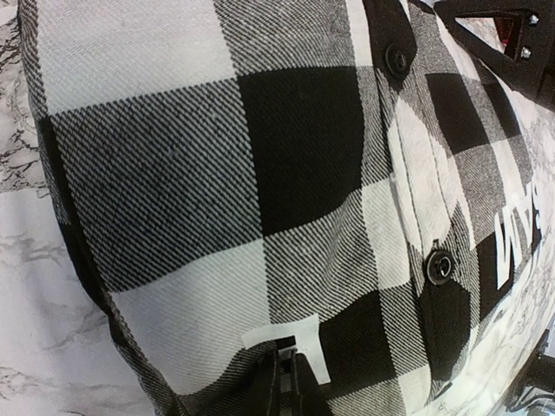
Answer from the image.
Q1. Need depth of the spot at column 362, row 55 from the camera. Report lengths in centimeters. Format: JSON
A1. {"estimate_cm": 8.1}

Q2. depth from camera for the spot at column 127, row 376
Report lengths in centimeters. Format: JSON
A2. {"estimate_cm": 8.7}

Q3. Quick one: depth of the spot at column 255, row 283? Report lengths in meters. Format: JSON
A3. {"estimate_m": 0.072}

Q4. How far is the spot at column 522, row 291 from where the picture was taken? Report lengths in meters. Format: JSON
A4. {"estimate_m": 0.259}

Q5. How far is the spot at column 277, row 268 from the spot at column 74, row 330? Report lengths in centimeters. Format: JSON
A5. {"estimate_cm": 7.7}

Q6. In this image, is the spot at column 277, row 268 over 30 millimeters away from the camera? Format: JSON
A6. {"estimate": true}

